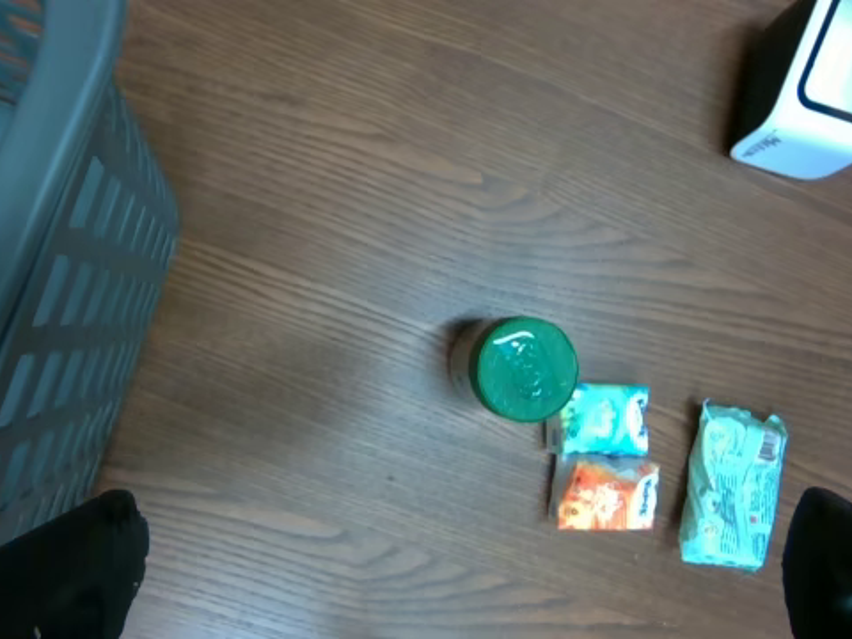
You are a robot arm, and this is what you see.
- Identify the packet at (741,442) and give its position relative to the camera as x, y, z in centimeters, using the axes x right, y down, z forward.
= 24.4, 9.4, 44.5
